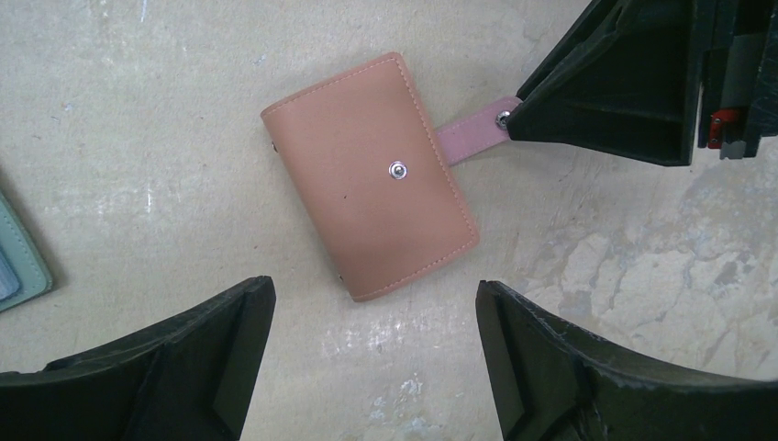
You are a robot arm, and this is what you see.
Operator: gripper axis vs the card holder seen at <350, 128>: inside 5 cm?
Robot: Yes
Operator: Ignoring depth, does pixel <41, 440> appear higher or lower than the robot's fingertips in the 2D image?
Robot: Lower
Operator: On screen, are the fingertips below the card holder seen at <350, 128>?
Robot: Yes
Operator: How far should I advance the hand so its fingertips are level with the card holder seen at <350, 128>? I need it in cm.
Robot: 7.8 cm
